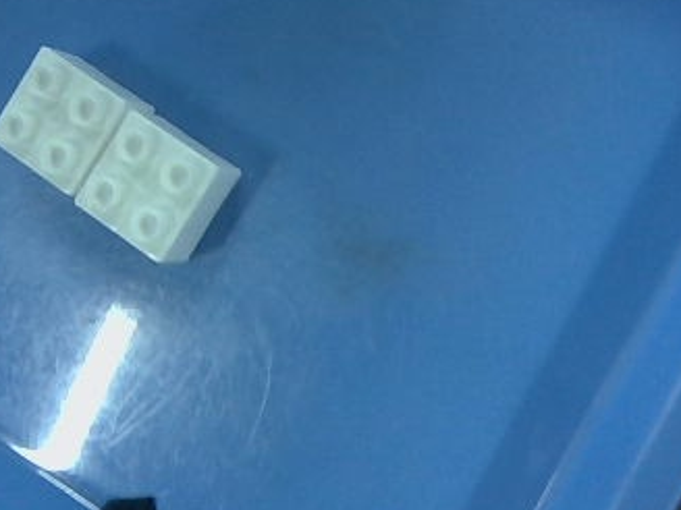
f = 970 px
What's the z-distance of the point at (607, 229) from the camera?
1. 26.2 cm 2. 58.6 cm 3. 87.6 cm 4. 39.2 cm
1. 26.2 cm
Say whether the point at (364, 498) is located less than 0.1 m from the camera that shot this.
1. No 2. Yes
1. No
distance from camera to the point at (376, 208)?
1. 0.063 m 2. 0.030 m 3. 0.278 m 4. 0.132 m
3. 0.278 m
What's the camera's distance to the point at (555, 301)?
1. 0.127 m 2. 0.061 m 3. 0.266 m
3. 0.266 m
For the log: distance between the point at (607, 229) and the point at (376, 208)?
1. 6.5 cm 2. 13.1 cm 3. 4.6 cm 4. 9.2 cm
1. 6.5 cm
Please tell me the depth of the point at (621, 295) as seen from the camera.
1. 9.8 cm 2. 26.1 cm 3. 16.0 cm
2. 26.1 cm
